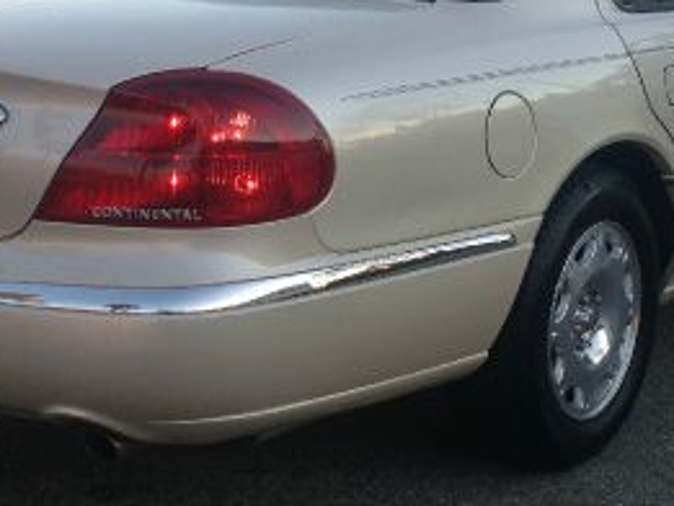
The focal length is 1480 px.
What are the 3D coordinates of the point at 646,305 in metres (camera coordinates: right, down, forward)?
(0.79, 0.13, 3.73)

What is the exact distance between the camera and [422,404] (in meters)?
3.98

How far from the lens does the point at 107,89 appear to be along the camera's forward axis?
2.65 metres

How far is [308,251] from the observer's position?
2.73m

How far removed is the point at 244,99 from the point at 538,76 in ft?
2.71

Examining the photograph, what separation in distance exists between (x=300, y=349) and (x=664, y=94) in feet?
4.55

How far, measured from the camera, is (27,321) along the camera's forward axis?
103 inches

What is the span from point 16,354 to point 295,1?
1.01 metres

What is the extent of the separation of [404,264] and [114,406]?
0.64 metres

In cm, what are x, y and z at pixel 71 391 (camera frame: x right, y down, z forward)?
(-47, 25, 264)

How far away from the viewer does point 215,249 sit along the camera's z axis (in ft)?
8.63

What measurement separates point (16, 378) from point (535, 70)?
1304mm

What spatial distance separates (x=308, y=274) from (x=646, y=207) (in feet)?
4.50

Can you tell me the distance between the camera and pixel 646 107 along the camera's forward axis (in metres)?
3.57

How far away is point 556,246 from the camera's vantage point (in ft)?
10.8

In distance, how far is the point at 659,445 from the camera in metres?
3.76

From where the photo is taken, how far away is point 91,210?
104 inches

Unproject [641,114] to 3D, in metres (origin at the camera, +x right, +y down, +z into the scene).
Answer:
(0.73, -0.33, 3.55)
